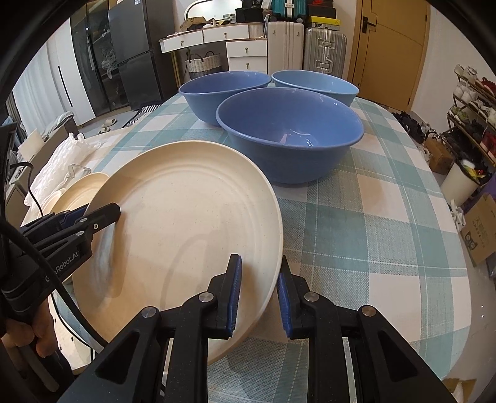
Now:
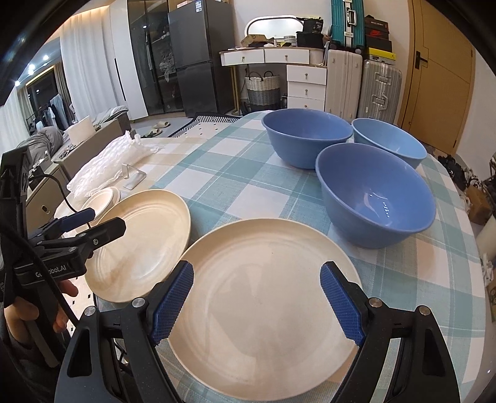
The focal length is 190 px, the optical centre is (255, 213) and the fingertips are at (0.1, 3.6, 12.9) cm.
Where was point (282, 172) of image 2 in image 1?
[205, 133]
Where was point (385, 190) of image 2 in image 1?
[306, 125]
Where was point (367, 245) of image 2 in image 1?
[290, 181]
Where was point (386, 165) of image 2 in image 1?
[303, 102]
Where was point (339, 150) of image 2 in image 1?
[249, 96]
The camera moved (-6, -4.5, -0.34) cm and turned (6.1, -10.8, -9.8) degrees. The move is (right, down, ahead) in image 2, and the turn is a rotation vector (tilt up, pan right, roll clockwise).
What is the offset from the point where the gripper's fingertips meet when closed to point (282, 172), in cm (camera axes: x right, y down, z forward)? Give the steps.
Same point in image 1: (205, 133)
Lens distortion: too large to triangulate
Estimated depth ~ 35.5 cm
Right of the camera ~ 5.2 cm
Down from the camera ~ -7.9 cm
Offset = (right, down, depth) - fingertips = (5.2, -7.9, 35.5) - (0.1, 3.6, 12.9) = (5.1, -11.5, 22.6) cm
If I closed now, would that point be between the fingertips? no
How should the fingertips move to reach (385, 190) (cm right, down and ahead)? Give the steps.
Same point in image 1: (306, 125)
Lens distortion: too large to triangulate
Estimated depth ~ 25.1 cm
Right of the camera ~ 20.8 cm
Down from the camera ~ -3.8 cm
Offset = (right, down, depth) - fingertips = (20.8, -3.8, 25.1) - (0.1, 3.6, 12.9) = (20.7, -7.4, 12.2) cm
If I closed now, would that point be between the fingertips? no
